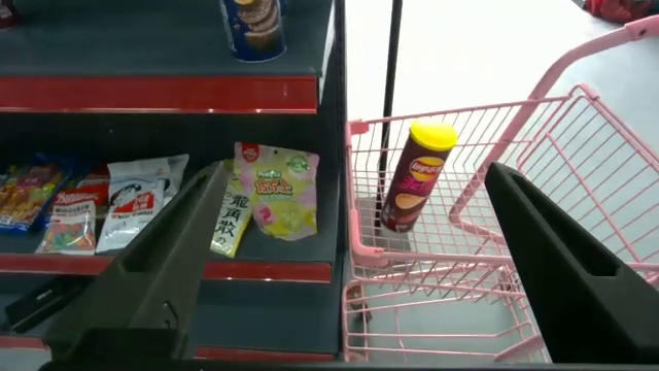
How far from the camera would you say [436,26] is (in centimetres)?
266.2

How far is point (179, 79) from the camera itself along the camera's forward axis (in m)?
0.385

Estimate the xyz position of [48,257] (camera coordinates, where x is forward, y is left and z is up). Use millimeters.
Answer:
(722, 591, -148)

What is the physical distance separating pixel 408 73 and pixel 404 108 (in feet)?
1.235

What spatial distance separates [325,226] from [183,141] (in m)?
0.423

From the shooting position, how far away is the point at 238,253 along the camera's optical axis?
706mm

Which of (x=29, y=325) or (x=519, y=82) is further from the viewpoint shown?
(x=519, y=82)

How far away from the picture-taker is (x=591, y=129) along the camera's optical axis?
67.62 inches

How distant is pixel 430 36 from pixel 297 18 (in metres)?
2.424

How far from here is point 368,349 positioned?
0.917m

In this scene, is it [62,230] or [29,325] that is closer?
[62,230]

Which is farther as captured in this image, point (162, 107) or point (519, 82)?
point (519, 82)

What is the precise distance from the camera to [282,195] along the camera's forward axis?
2.151ft

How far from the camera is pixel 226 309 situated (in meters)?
1.031

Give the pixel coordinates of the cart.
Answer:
[577,103]

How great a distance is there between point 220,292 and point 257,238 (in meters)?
0.444

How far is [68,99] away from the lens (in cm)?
40.4

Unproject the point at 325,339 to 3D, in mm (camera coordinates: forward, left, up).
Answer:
(966, 2, -434)
